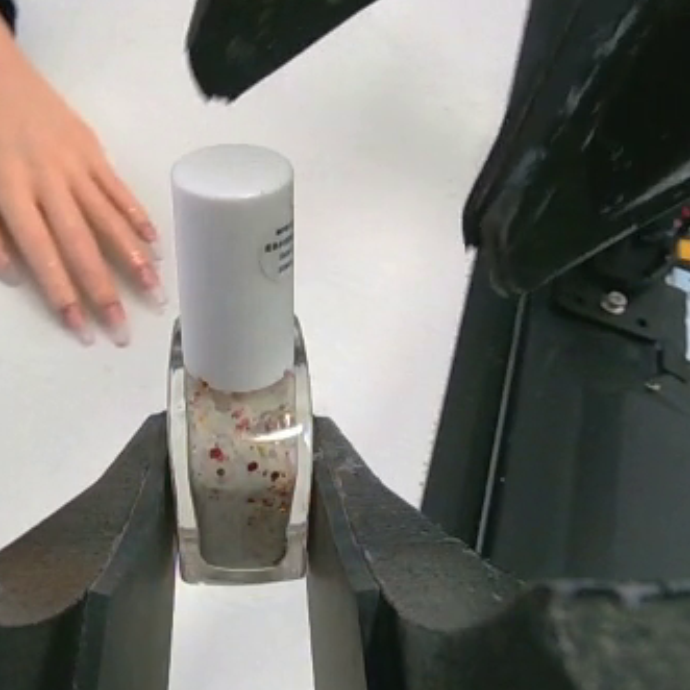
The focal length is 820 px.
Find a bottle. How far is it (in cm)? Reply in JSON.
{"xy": [240, 399], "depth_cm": 11.6}
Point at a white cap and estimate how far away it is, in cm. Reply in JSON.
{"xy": [232, 190], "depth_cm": 9.7}
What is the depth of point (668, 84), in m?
0.081
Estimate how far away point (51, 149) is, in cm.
43.9
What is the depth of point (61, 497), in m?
0.382
